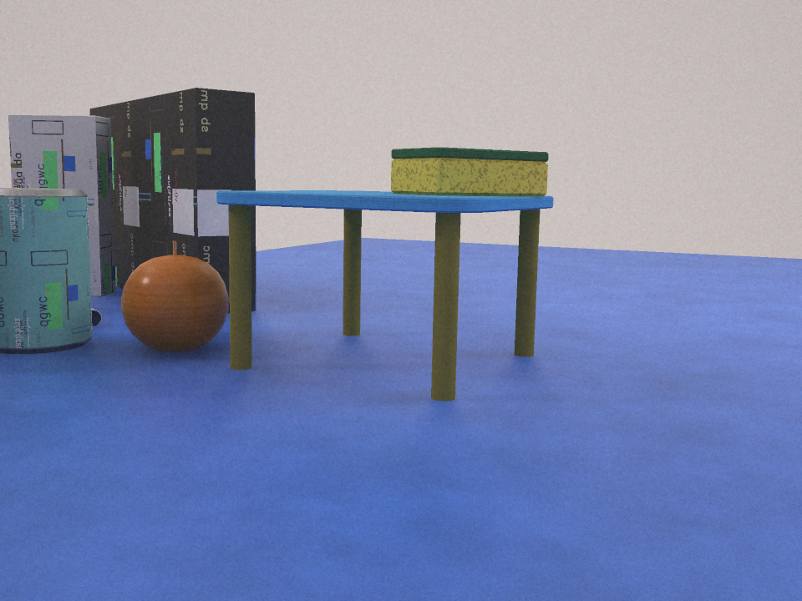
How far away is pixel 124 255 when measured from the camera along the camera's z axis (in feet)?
2.85

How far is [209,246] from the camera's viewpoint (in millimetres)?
716

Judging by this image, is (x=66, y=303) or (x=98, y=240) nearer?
(x=66, y=303)

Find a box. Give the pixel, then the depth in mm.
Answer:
(180, 176), 731 mm

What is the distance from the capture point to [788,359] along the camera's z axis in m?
0.58

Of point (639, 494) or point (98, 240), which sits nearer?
point (639, 494)

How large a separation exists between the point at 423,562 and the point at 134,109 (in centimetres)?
67.1

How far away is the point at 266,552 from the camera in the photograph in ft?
0.87

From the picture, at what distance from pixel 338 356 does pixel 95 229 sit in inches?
14.70

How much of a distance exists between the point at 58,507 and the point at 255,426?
0.381ft

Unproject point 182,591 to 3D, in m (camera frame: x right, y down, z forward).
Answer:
(-0.064, 0.085, 0.240)

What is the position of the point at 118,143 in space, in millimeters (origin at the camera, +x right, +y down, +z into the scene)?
(-296, -164, 859)

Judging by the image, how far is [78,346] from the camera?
22.67 inches

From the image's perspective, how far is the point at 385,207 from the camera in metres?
0.44

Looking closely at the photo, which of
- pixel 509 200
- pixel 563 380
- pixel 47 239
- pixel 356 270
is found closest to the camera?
pixel 509 200

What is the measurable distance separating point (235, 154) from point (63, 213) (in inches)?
7.85

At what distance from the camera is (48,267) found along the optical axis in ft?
1.80

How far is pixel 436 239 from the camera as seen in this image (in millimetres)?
445
